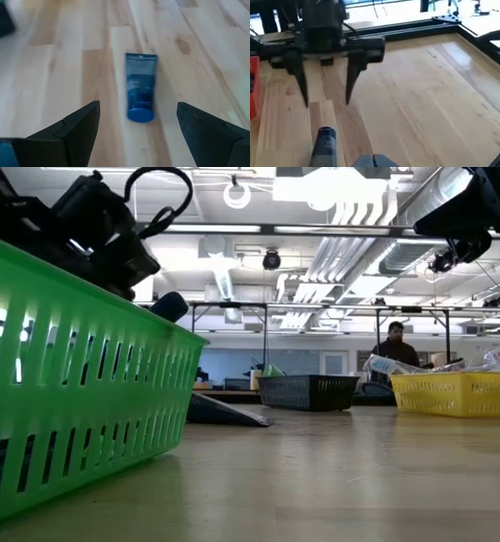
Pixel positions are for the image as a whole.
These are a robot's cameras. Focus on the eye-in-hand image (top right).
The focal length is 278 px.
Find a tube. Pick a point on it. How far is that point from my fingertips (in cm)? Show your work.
Where the fingertips would meet: pixel (376, 162), depth ≈ 10.9 cm
Tube: pixel (322, 159), depth ≈ 38.4 cm
Ahead = object depth - fingertip depth = 38.4 - 10.9 = 27.5 cm
Right of the fingertips ≈ -4.8 cm
Down from the fingertips ≈ 4.2 cm
Total distance = √(ahead² + right² + down²) = √(27.5² + (-4.8)² + 4.2²) = 28.2 cm
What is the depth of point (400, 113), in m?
0.480
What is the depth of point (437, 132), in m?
0.434
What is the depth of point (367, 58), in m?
0.411
